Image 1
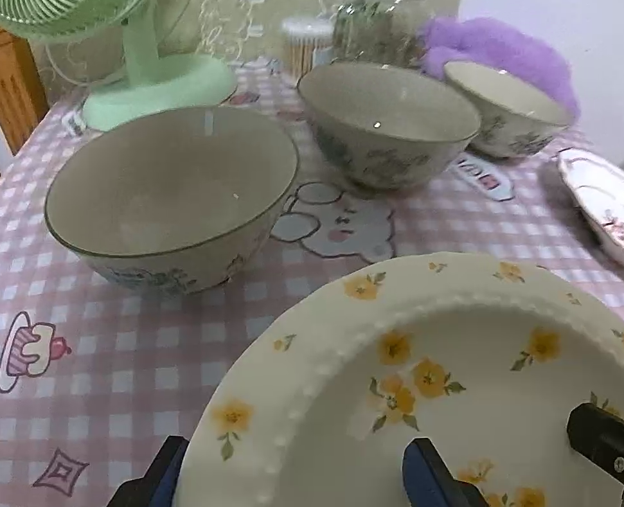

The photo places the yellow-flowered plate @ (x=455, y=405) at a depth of 130 mm.
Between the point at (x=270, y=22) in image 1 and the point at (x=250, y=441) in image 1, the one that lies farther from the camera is the point at (x=270, y=22) in image 1.
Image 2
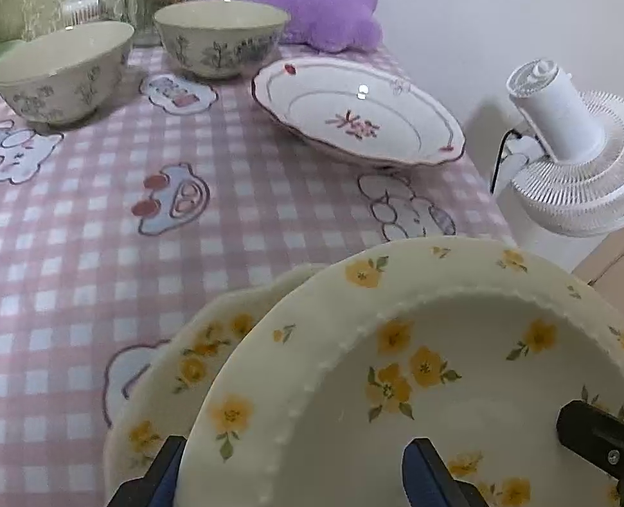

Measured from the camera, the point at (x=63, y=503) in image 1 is 129 mm away.
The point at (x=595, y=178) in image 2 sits 462 mm from the camera.
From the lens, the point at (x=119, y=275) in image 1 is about 155 mm away.
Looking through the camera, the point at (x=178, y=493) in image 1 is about 81 mm away.
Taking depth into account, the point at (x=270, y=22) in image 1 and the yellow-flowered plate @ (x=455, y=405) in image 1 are 478 mm apart.
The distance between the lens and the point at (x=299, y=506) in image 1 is 91 mm.
